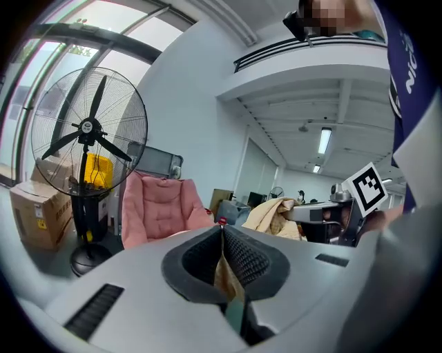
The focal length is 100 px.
> Quick one: depth of the spot at column 286, row 173?
4.88 m
> The pink chair at column 160, row 210 is how far from the camera?
0.82 m
> Looking at this photo, would you say the spot at column 287, row 143 is nearer to the camera than the spot at column 242, row 97? (yes/no)
no
> How far away from the viewer does the spot at column 268, row 159 sit?
4.30 m
> How far away from the viewer does the spot at column 204, row 147 sit?
1.82 m
> Do you think the spot at column 221, row 186 or the spot at column 151, row 146 is closer to the camera?
the spot at column 151, row 146
> How far off is the spot at column 151, row 146 from the pink chair at column 160, row 210?
0.90 m
